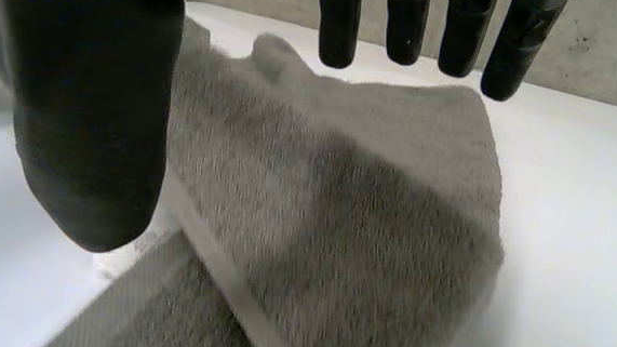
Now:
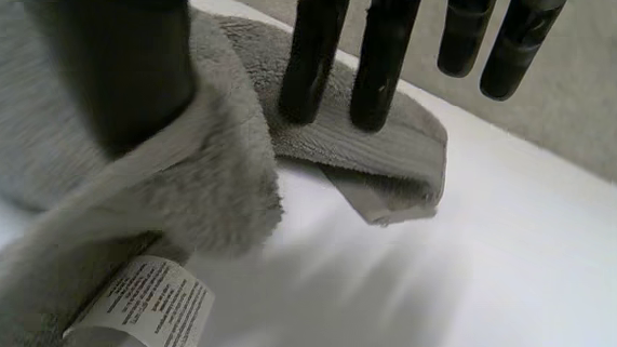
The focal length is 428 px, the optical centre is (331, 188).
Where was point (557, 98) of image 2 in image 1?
out of view
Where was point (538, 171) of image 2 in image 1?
out of view
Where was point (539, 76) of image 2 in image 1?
out of view
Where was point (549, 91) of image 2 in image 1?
out of view
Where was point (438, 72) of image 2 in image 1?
hidden
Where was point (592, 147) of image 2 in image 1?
out of view
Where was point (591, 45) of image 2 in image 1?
out of view
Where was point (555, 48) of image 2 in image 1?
out of view
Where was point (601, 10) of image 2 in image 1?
out of view
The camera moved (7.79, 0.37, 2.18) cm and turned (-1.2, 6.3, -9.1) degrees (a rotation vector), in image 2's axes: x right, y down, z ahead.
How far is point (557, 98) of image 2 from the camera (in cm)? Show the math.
Same point in image 1: out of view, so can't triangulate
Estimated depth ≈ 59.0 cm
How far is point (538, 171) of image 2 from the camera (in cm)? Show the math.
Same point in image 1: out of view, so can't triangulate
Estimated depth ≈ 53.7 cm
